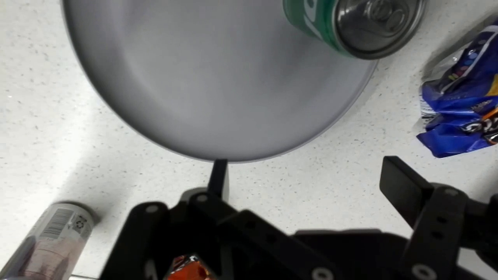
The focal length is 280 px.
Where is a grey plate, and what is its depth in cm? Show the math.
Pixel: (228, 86)
Edge pixels: (90, 80), (367, 80)
Size in pixels = 367 − 90 = 277 px
Real size ≈ 25.0 cm
Distance from the camera = focal length × real size / size in pixels = 280 × 25.0 / 277 = 25.3 cm
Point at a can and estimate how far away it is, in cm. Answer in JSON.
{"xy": [367, 27], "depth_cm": 15.4}
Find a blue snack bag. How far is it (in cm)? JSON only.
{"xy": [460, 95], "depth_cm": 23.5}
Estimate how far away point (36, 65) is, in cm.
25.0
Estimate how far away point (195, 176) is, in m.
0.331
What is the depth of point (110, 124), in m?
0.286
